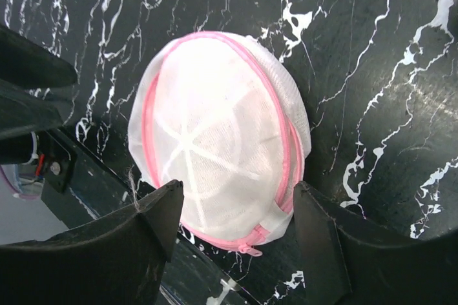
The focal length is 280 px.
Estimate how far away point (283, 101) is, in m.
0.189
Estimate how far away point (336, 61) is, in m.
0.219
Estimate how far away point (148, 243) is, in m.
0.097
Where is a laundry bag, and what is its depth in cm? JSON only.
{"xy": [219, 127], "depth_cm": 19.9}
